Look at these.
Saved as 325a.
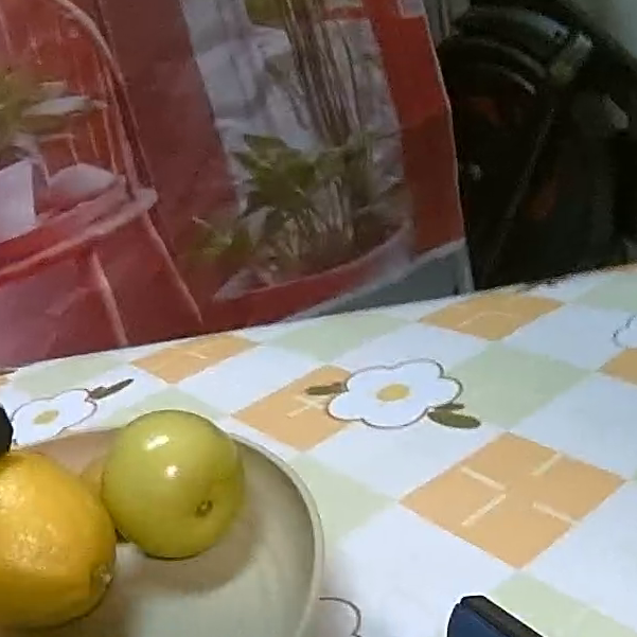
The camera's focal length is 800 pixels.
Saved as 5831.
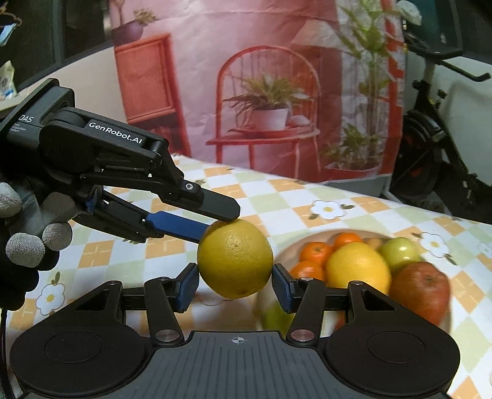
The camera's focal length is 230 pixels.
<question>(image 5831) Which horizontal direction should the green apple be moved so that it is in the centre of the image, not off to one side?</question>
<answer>left</answer>
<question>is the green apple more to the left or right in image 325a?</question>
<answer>left</answer>
